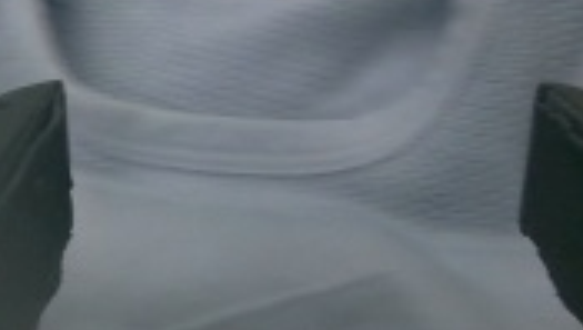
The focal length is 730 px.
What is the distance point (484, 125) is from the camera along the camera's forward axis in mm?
168

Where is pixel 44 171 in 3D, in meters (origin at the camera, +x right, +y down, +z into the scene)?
(-0.031, 0.001, 0.089)

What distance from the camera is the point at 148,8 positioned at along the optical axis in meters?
0.202

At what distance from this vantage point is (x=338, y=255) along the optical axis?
0.548 feet

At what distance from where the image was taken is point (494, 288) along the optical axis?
6.30 inches

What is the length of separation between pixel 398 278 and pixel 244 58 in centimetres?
6.9

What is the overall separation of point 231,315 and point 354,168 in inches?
1.76

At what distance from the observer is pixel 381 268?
0.164 meters

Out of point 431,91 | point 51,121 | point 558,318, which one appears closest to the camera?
point 51,121

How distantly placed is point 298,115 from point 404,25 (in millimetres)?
35

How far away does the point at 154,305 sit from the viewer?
164 millimetres

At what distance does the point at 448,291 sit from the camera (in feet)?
0.523

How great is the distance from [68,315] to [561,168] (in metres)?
0.115

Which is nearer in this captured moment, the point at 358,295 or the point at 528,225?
the point at 528,225

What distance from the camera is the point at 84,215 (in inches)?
6.92

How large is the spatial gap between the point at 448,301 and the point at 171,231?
0.208ft

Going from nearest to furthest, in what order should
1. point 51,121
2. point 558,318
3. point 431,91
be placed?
point 51,121
point 558,318
point 431,91

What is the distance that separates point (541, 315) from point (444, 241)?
0.086ft

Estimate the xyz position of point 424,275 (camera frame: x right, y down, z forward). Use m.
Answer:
(0.028, 0.023, 0.163)

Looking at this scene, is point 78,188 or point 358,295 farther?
point 78,188

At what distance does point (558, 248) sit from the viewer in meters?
0.099

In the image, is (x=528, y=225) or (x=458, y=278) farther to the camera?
(x=458, y=278)

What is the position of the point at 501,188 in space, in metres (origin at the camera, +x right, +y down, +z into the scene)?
(0.047, 0.005, 0.168)
